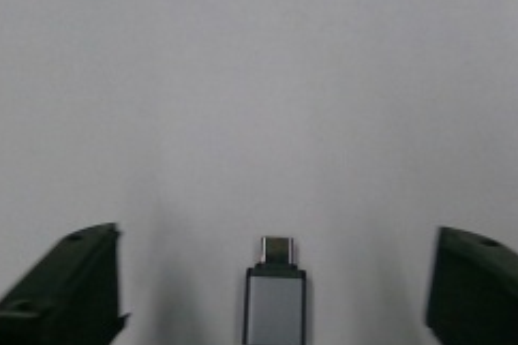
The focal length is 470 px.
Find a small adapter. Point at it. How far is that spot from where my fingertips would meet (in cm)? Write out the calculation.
Where the fingertips would meet: pixel (265, 245), depth ≈ 11.2 cm
Small adapter: pixel (275, 277), depth ≈ 11.1 cm
Forward = object depth - fingertip depth = 11.1 - 11.2 = -0.1 cm
Right of the fingertips ≈ 0.2 cm
Down from the fingertips ≈ 0.8 cm
Distance = √(forward² + right² + down²) = √((-0.1)² + 0.2² + 0.8²) = 0.8 cm
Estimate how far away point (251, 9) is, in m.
0.141
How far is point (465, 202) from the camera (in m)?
0.120
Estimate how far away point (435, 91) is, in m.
0.129
